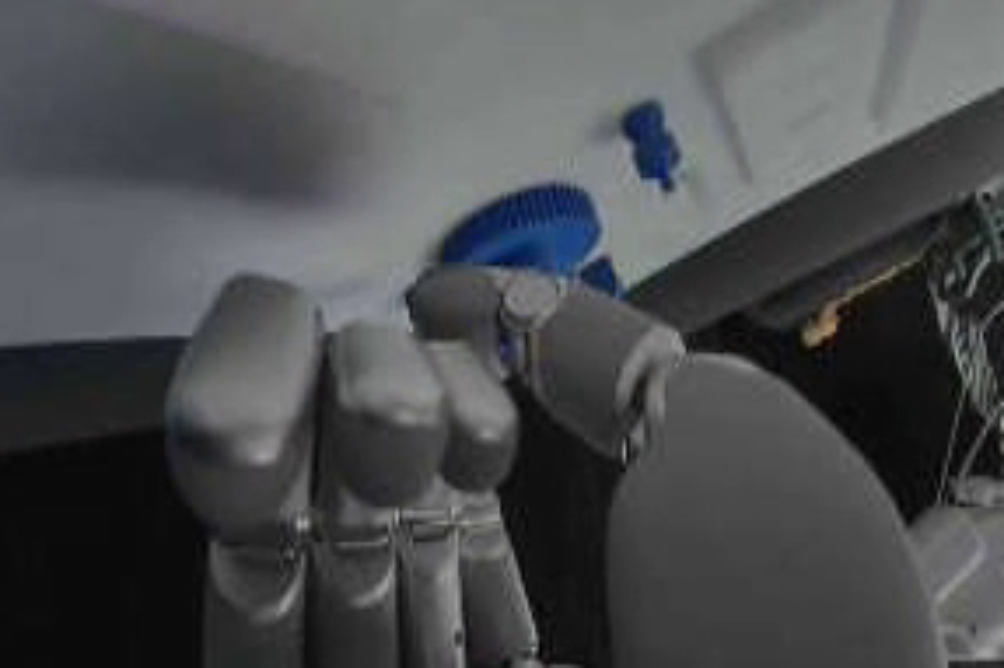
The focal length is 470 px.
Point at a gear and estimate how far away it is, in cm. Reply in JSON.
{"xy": [529, 232], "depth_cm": 14.2}
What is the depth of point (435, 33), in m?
0.078
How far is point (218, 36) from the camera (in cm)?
5.7
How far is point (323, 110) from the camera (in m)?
0.083
